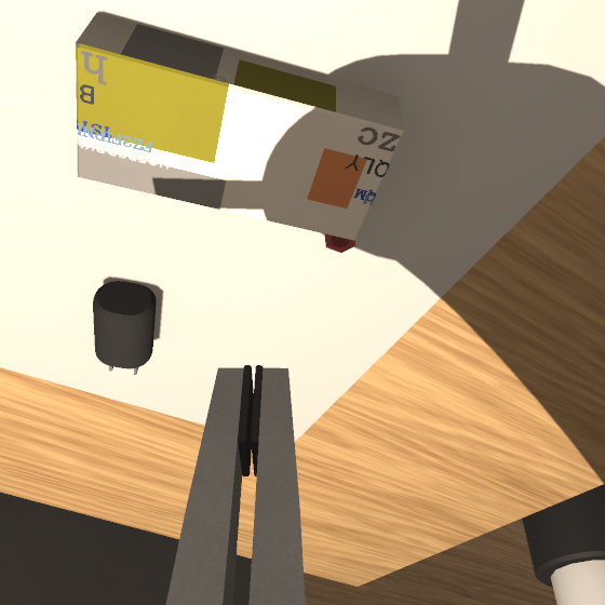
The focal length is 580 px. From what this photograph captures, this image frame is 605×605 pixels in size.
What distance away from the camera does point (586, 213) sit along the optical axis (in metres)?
0.24

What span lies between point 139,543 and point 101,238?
46.2cm

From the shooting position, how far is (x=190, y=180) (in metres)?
0.21

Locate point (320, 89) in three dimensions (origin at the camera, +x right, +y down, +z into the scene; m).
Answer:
(0.006, -0.072, 0.195)

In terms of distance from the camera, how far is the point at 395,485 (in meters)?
0.43

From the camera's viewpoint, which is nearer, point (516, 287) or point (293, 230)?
point (293, 230)

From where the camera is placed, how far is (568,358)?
314 mm

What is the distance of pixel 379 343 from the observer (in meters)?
0.31

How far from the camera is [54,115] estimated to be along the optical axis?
0.22 m

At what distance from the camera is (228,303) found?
11.42 inches

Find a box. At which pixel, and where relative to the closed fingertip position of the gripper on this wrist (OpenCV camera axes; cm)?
[229,129], offset (-1.2, -7.7, 4.9)

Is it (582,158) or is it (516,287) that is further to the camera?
(516,287)

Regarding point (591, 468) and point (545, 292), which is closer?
point (545, 292)

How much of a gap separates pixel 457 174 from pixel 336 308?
0.300 feet

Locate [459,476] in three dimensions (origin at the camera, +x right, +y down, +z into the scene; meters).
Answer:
(0.112, 0.125, 0.416)

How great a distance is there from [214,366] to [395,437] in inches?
5.19

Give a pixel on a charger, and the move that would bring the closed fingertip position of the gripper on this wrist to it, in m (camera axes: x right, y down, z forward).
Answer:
[124, 324], offset (-0.070, -0.010, 0.123)

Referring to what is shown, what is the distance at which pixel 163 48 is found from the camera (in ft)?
0.61
